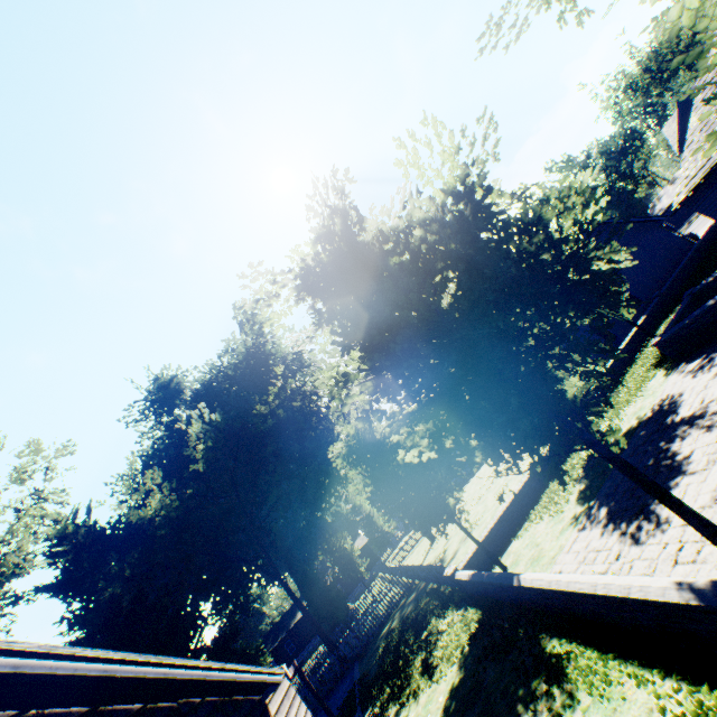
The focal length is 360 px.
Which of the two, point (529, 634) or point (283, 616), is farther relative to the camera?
point (283, 616)

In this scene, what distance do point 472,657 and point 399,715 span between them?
3541mm

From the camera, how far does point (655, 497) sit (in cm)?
508

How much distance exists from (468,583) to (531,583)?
17.8 ft

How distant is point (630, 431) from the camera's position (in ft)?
39.6

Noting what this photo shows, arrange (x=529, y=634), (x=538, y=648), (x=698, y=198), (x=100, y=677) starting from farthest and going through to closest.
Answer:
(x=698, y=198) → (x=529, y=634) → (x=538, y=648) → (x=100, y=677)

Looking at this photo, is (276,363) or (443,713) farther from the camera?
(276,363)

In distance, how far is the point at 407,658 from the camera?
1408 centimetres

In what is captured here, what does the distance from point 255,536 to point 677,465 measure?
2610 cm

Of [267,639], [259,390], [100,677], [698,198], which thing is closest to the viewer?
[100,677]

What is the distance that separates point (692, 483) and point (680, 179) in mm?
18013

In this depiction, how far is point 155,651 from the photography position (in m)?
25.9

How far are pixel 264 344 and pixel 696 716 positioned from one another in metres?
41.8

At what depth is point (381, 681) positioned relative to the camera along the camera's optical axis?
1462 centimetres

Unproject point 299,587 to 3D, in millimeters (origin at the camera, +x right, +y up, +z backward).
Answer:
(-6511, -25363, -39688)

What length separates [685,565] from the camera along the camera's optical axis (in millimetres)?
5879

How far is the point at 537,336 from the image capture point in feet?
17.5

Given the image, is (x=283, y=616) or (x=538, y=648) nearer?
(x=538, y=648)

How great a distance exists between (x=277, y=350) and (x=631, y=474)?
126ft

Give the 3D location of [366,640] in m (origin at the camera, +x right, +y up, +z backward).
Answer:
(0.53, -17.62, -22.42)

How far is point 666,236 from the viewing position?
26859 mm

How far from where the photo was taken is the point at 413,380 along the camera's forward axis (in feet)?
19.4

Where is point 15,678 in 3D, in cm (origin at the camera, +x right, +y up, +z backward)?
(-305, -285, -319)
